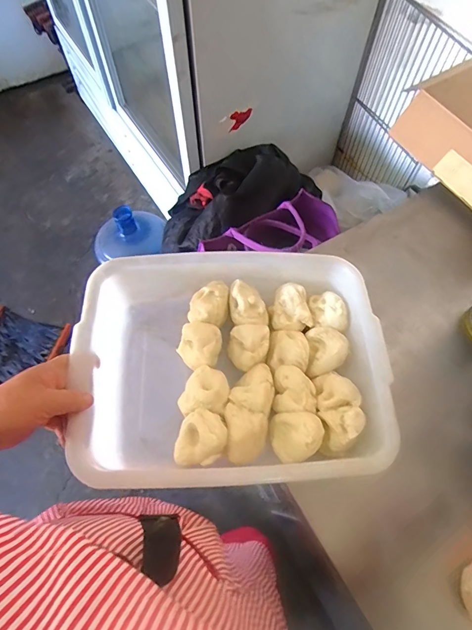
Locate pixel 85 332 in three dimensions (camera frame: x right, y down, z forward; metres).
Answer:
(-0.172, 0.020, 0.444)

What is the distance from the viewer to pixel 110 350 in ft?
1.650

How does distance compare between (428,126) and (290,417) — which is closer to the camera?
(290,417)

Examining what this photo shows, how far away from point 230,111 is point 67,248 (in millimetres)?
987

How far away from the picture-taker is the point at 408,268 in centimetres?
63.1

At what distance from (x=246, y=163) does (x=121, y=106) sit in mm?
691

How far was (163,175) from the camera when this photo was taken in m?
1.709

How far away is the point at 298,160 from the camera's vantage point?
4.075ft

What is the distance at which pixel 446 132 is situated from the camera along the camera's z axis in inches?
25.14

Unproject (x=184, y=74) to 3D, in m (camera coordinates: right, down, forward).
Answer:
(-0.112, -0.519, 0.838)

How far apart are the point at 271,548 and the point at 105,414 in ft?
2.896

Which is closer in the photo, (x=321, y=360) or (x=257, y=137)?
(x=321, y=360)

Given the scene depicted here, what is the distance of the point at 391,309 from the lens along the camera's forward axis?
0.593 metres

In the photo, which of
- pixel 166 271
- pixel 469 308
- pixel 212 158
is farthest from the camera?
pixel 212 158

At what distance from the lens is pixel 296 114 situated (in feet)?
3.534

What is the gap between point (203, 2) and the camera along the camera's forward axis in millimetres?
731

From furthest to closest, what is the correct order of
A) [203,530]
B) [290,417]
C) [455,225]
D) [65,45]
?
1. [65,45]
2. [455,225]
3. [290,417]
4. [203,530]

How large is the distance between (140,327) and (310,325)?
0.789 feet

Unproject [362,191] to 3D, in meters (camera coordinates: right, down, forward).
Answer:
(0.339, -0.328, 1.036)

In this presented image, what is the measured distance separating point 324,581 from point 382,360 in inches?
34.71

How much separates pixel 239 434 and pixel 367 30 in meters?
1.083

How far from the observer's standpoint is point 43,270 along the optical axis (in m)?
1.585
